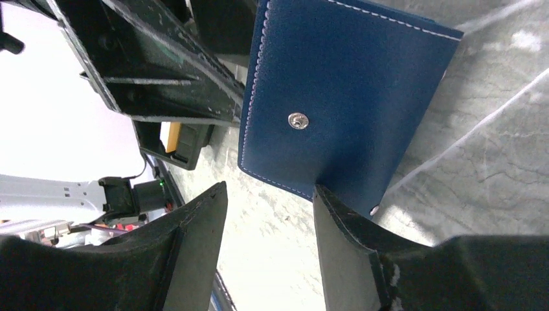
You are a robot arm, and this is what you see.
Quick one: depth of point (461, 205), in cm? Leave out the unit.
11.8
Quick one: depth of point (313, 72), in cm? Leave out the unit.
11.1
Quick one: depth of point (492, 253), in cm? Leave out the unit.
3.2
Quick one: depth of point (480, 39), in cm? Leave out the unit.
10.3
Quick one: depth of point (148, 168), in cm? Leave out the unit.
66.9
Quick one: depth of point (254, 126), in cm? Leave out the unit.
13.6
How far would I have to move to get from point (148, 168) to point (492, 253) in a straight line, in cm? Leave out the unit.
72.1
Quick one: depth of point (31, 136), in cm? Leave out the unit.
65.6
